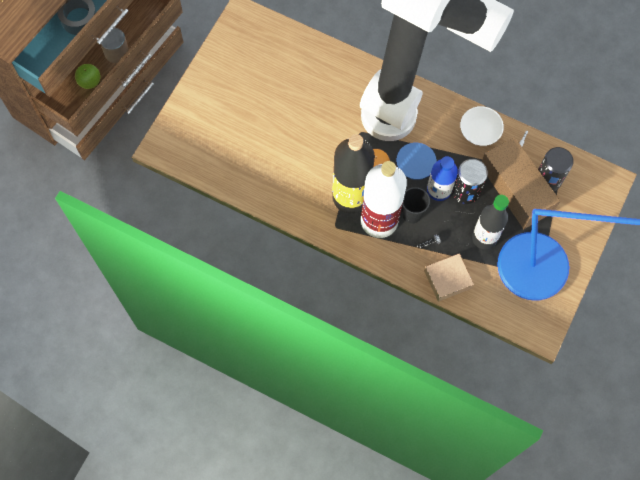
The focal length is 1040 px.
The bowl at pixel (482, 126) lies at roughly 2.52 metres from the camera.
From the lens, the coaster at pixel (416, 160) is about 2.49 metres away.
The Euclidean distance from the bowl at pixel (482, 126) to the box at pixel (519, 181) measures 0.20 metres.
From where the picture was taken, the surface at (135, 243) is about 2.22 metres away.
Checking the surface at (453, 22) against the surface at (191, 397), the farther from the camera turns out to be the surface at (191, 397).
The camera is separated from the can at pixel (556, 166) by 2.36 metres.
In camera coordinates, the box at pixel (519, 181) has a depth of 2.39 metres.
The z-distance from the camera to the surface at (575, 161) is 2.50 metres.
